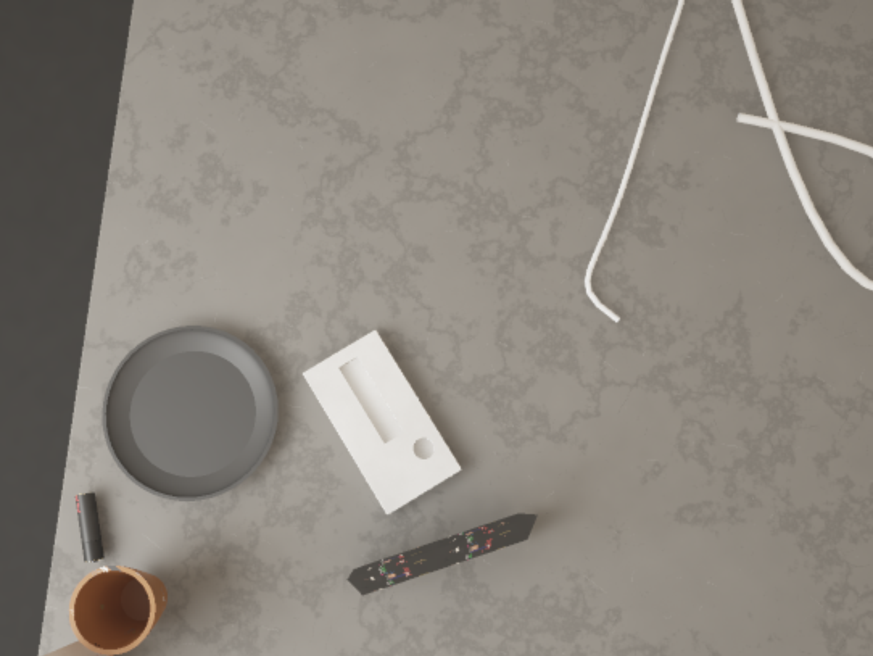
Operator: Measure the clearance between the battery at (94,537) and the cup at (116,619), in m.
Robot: 0.02
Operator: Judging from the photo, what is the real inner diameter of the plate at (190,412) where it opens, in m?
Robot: 0.13
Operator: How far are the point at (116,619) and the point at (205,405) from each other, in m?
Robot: 0.17
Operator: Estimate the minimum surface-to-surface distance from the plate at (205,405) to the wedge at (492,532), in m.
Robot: 0.10
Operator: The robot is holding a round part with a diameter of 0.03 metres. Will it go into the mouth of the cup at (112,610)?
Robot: yes
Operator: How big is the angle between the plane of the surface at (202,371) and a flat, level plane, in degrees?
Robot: 0
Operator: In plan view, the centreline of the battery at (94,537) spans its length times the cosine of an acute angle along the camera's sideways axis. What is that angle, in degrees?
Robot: 78
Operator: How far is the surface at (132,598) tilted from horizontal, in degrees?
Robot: 0
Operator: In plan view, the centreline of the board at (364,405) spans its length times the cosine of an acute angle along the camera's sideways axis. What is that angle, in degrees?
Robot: 58
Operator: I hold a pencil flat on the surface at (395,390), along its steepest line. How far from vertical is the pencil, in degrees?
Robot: 90
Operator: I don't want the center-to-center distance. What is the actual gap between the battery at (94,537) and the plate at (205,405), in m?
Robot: 0.03
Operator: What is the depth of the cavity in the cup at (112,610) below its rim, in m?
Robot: 0.06
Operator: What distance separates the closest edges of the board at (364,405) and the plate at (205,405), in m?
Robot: 0.02
